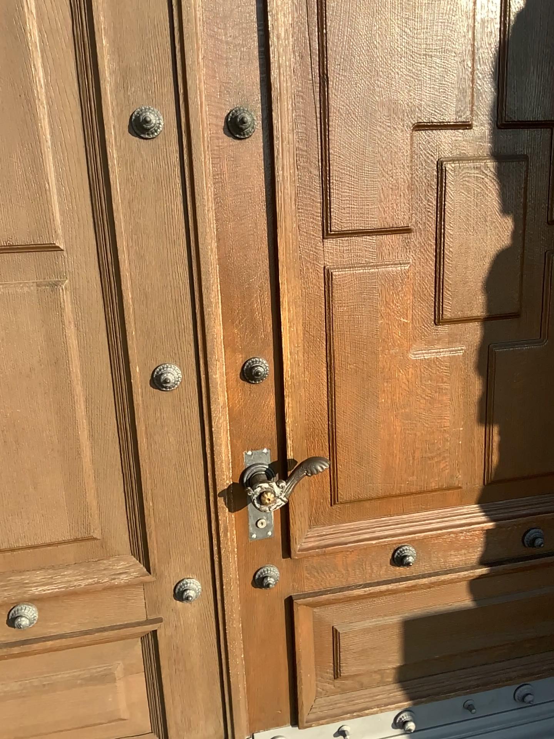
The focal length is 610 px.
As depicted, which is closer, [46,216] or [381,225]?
[46,216]

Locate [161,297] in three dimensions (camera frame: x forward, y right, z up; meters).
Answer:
(1.30, -0.24, 0.14)

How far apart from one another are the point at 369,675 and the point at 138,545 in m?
0.75

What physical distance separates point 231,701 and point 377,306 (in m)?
1.06

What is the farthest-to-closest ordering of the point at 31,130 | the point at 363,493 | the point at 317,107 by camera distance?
1. the point at 363,493
2. the point at 317,107
3. the point at 31,130

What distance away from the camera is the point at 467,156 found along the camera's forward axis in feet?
4.52

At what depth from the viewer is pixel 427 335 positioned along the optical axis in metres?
1.46

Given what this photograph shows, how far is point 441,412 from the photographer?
151 cm

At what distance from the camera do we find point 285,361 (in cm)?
139

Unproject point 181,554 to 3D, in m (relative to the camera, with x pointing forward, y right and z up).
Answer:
(1.45, -0.22, -0.45)

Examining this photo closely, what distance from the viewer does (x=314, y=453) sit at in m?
1.48

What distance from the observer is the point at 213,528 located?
4.72 feet

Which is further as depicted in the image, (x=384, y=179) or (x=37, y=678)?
(x=37, y=678)

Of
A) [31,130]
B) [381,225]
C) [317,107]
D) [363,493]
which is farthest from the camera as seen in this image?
[363,493]

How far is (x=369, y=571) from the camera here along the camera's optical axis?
1567mm

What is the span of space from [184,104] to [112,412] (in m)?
0.66

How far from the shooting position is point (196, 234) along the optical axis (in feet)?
4.17

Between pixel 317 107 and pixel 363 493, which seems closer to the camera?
pixel 317 107

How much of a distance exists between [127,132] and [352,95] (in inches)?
18.7

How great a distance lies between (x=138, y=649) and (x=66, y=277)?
2.98 ft

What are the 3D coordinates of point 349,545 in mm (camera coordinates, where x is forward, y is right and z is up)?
(1531, 183, -459)

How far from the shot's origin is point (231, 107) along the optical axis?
1242mm

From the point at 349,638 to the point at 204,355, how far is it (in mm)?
863
